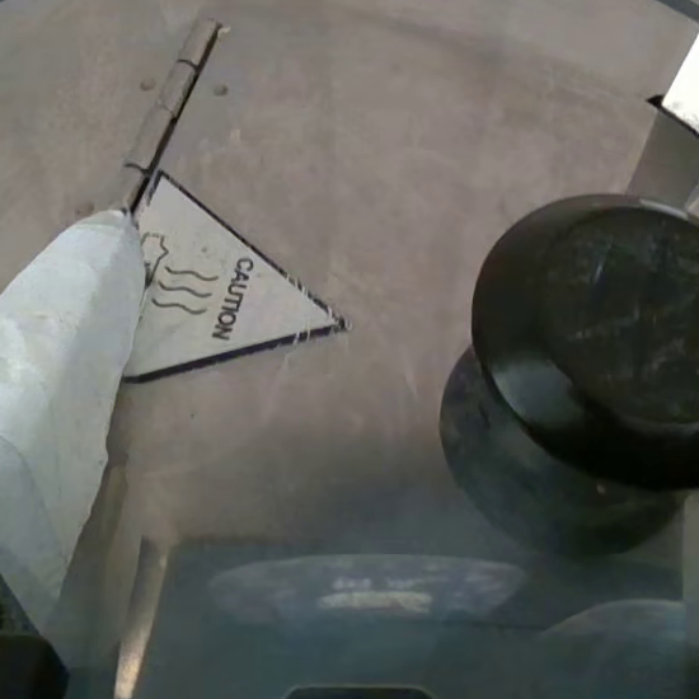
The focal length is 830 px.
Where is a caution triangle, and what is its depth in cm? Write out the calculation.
Pixel: (226, 309)
Endpoints: (145, 381), (254, 248)
Size in the image = sqrt((254 - 145)^2 + (381 - 248)^2) = 172 px
Real size ≈ 2.9 cm
Depth = focal length * real size / size in the image = 830 * 2.9 / 172 = 14.0 cm
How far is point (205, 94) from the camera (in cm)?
15.7
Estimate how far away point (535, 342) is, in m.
0.10
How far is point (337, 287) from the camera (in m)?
0.14
